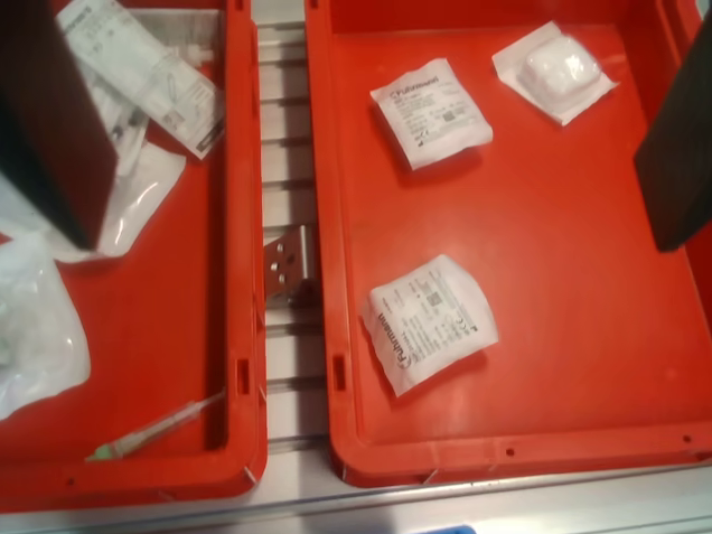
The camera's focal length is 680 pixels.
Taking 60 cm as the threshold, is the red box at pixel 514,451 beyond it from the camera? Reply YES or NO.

NO

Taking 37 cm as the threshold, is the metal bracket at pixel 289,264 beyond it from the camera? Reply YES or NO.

YES

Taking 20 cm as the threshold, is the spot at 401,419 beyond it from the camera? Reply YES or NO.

YES

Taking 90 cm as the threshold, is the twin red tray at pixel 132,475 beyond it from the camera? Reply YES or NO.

NO

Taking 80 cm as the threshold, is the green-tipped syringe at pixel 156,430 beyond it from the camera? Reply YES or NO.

NO

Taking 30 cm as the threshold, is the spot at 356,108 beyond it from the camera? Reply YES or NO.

YES

